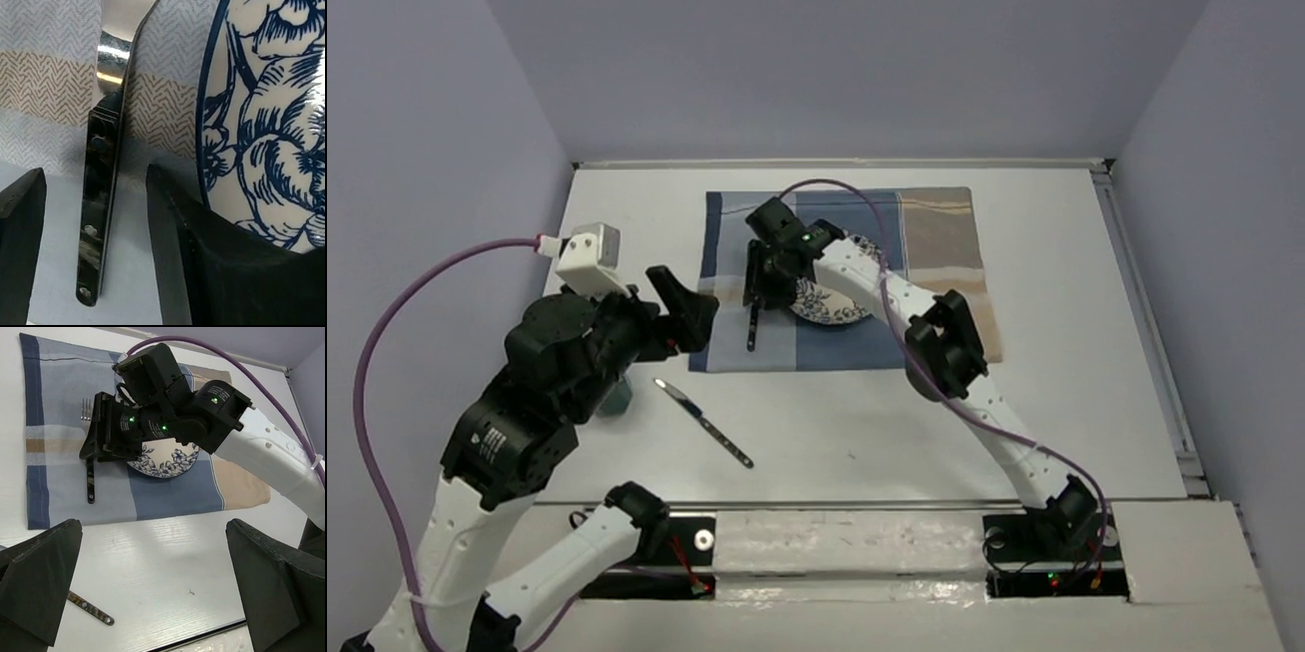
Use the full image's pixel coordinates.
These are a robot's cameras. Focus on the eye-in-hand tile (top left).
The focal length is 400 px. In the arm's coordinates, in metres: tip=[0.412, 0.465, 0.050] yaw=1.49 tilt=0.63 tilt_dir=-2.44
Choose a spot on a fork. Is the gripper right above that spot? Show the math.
Fork: pixel (113, 112)
Where the gripper would land: (97, 173)
Offset right in the image ≈ 0.007 m
Offset up in the image ≈ 0.028 m
Image right, in the arm's axes = (cos(yaw), sin(yaw)) = (cos(1.49), sin(1.49)) = (0.081, 0.997)
Image up, in the arm's axes = (-sin(yaw), cos(yaw)) = (-0.997, 0.081)
Move = offset right * image right + offset up * image up = 0.007 * (0.081, 0.997) + 0.028 * (-0.997, 0.081) = (-0.027, 0.009) m
Goal = tip + move = (0.412, 0.465) + (-0.027, 0.009) = (0.385, 0.474) m
Distance to move = sqrt((-0.027)^2 + 0.009^2) = 0.028 m
Lined up (within 0.02 m)? 0.028 >= 0.02, so no
